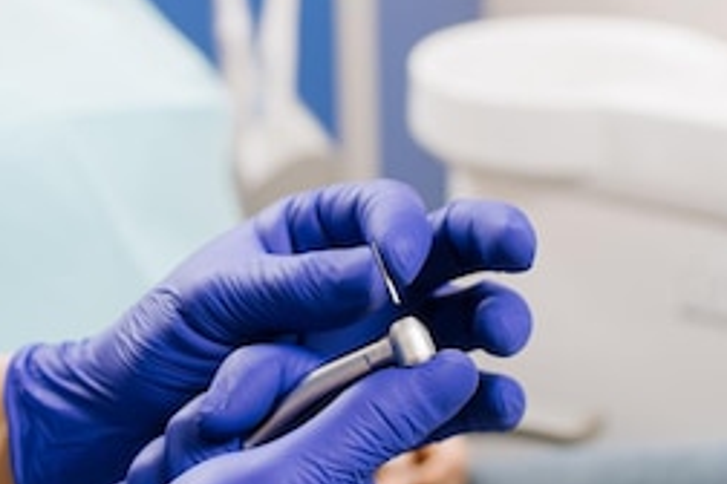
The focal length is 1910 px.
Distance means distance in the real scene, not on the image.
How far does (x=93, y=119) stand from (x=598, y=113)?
56cm

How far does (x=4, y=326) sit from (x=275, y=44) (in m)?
0.68

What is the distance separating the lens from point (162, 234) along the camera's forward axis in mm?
1732

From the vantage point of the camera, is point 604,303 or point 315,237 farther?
point 604,303

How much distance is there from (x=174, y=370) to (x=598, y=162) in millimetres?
1176

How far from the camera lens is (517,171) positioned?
207cm

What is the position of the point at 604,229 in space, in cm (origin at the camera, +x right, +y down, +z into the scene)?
(26, -1, 208)

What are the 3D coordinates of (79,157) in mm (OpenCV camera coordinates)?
(-253, -76, 1692)

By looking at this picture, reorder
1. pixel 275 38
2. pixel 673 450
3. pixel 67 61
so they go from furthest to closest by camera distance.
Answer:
pixel 275 38
pixel 67 61
pixel 673 450

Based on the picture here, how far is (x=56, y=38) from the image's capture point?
1861 mm

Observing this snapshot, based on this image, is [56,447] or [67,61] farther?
[67,61]

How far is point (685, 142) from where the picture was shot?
6.39 ft

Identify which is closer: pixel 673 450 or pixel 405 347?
pixel 405 347

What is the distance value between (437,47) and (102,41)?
442 millimetres

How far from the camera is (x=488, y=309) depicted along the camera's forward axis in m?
0.86

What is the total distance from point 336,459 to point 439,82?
1.31 metres

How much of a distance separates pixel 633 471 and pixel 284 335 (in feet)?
2.22

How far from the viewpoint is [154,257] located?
1.70 metres

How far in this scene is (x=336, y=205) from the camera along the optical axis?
93 centimetres

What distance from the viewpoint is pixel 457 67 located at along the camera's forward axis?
7.10 ft

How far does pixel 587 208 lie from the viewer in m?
2.08

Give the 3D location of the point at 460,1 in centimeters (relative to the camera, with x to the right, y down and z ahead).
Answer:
(14, -34, 275)

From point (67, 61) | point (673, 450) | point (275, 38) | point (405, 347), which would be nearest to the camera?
point (405, 347)
